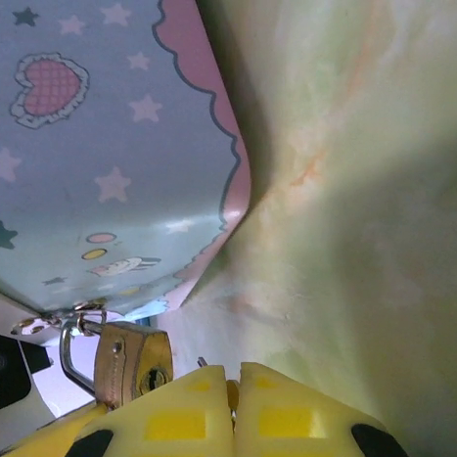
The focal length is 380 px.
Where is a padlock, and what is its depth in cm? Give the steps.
Location: (134, 352)
Endpoints: (106, 405), (123, 322)
Apparent span = √((123 − 106)² + (405 − 322)²) = 85 px
Real span ≈ 2.5 cm
Distance = focal length × real span ÷ apparent span = 380 × 2.5 ÷ 85 = 11.2 cm
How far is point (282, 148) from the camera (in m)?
0.082
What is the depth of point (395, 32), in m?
0.050
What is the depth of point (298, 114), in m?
0.074
